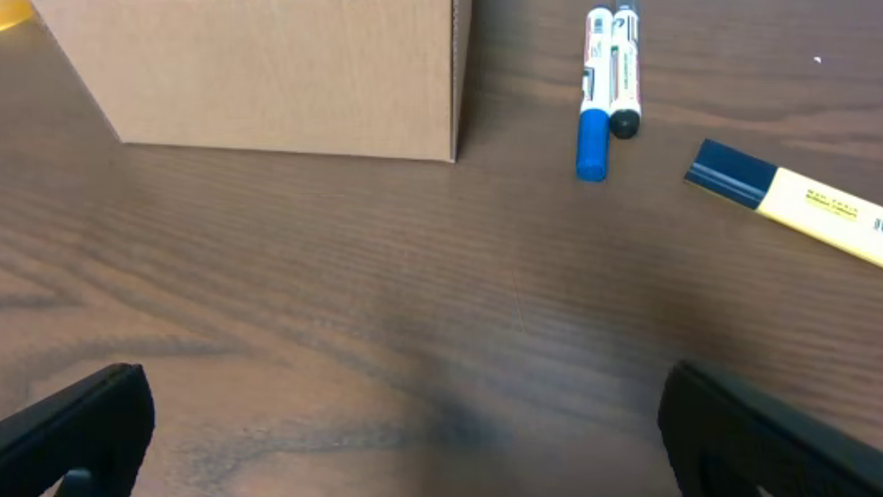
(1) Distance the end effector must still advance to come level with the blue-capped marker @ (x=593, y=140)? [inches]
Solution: 7.3in
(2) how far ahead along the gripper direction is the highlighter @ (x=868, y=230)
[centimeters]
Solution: 13.1cm
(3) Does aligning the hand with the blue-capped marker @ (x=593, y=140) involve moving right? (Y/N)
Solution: Y
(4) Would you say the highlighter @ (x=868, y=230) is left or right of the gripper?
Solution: right
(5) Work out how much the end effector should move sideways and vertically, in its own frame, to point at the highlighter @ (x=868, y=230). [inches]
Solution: 7.7in right and 1.3in down
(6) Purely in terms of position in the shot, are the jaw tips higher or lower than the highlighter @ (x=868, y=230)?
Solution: lower
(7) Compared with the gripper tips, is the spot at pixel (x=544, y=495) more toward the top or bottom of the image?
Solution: bottom
